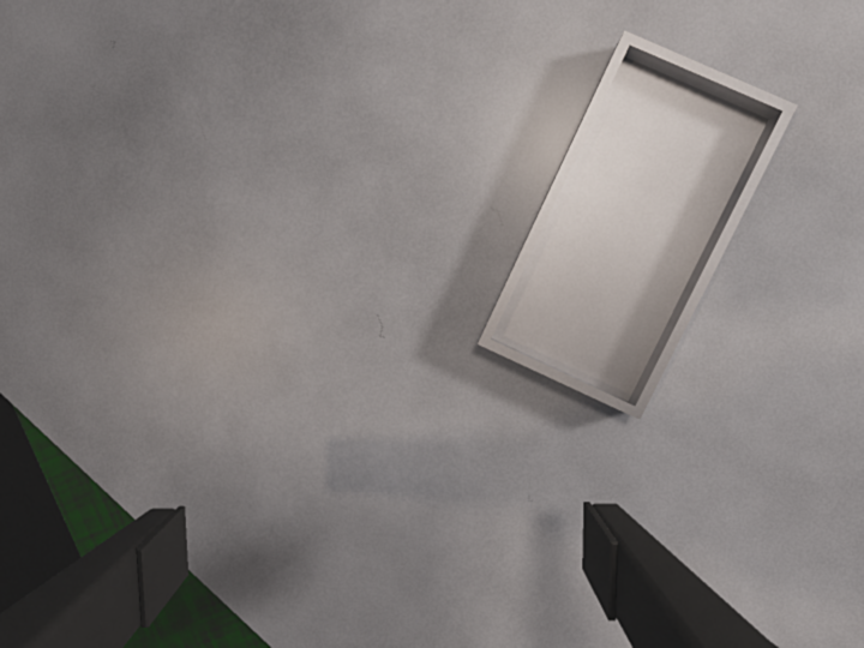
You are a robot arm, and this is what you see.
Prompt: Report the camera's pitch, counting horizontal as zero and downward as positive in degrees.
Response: 84 deg

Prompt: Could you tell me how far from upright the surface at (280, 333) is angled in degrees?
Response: 90 deg

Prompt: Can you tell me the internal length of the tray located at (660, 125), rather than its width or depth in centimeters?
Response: 9 cm

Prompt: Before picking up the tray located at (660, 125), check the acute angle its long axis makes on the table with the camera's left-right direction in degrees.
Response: 65 deg

